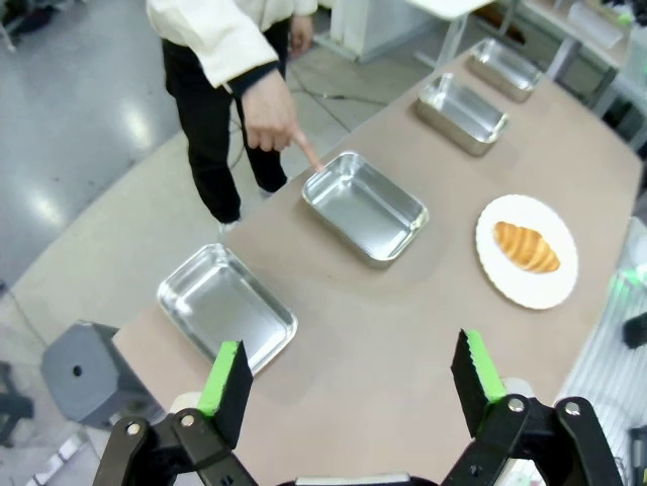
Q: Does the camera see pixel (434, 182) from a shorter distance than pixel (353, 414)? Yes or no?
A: No.
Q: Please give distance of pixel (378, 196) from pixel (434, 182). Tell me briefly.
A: About 12.2 centimetres apart.
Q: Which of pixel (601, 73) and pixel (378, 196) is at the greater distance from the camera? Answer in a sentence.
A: I think pixel (601, 73).
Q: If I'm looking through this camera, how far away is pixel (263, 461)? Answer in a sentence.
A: The camera is 44.3 centimetres from pixel (263, 461).
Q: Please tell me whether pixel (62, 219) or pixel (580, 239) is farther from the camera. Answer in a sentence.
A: That would be pixel (62, 219).
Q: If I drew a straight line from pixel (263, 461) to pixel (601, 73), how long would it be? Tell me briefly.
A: Looks like 395.4 centimetres.
